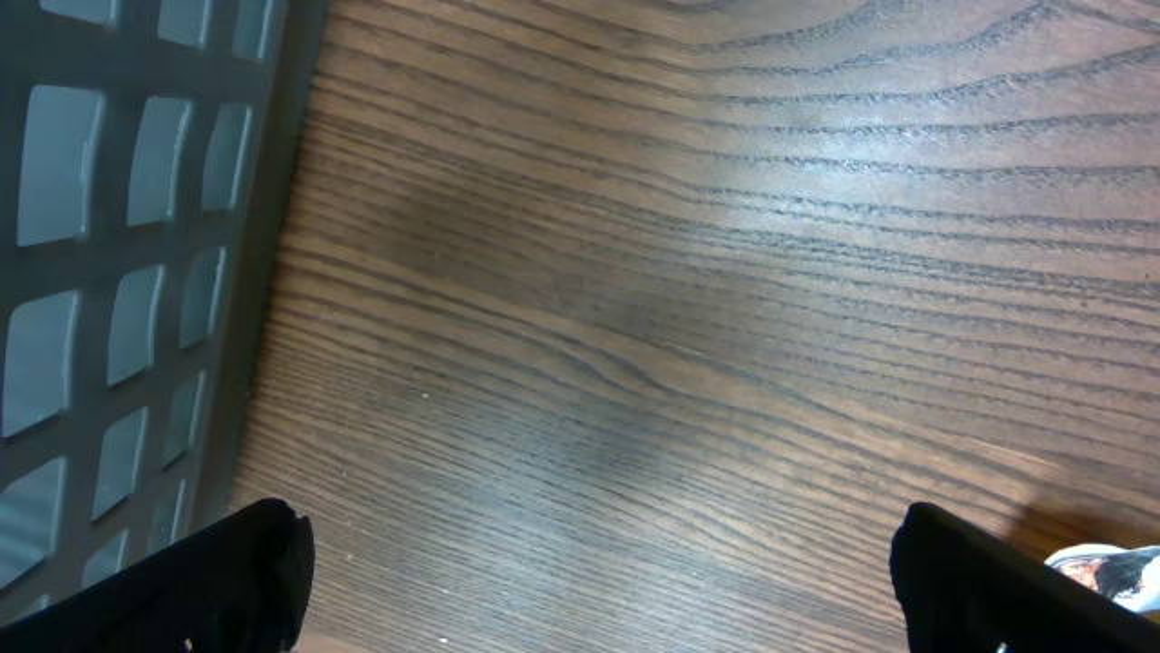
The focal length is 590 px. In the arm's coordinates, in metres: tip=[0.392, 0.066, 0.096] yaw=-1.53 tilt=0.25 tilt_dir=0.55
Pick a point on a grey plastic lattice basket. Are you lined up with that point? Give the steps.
Grey plastic lattice basket: at (154, 84)
Where the gripper would land: (617, 356)
Offset right in the picture ≈ -0.081 m
Offset up in the picture ≈ 0.072 m
Picture right, in the arm's axes = (cos(yaw), sin(yaw)) = (cos(-1.53), sin(-1.53)) = (0.041, -0.999)
Picture up, in the arm's axes = (-sin(yaw), cos(yaw)) = (0.999, 0.041)
Move = offset right × picture right + offset up × picture up = -0.081 × (0.041, -0.999) + 0.072 × (0.999, 0.041) = (0.069, 0.084) m
Target = tip + move = (0.392, 0.066) + (0.069, 0.084) = (0.461, 0.150) m
Length of the move = √(0.069² + 0.084²) = 0.109 m
Lined up (within 0.02 m)? 0.109 ≥ 0.02, so no
